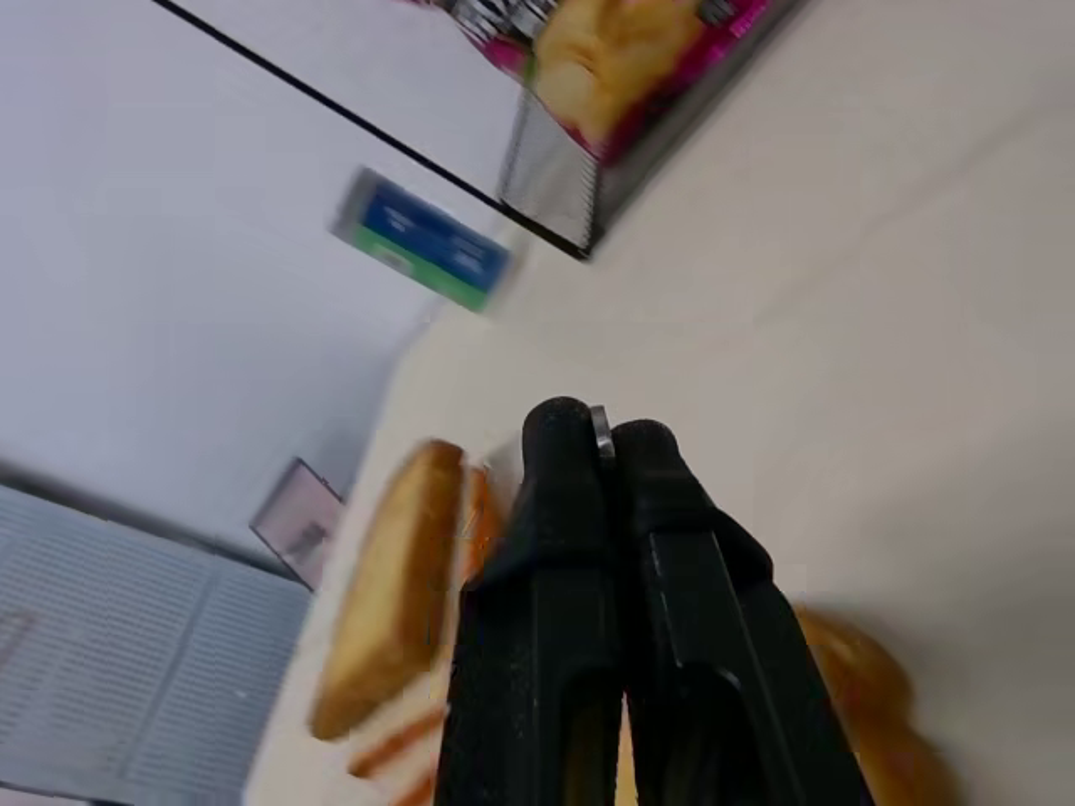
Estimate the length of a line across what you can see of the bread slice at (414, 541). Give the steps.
Physical size ≈ 13.9 cm
Endpoints: (364, 719), (442, 443)
Apparent size = √((442 − 364)² + (719 − 443)²) = 287 px
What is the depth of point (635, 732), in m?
0.07
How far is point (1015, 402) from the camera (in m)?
0.14
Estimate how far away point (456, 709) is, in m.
0.06
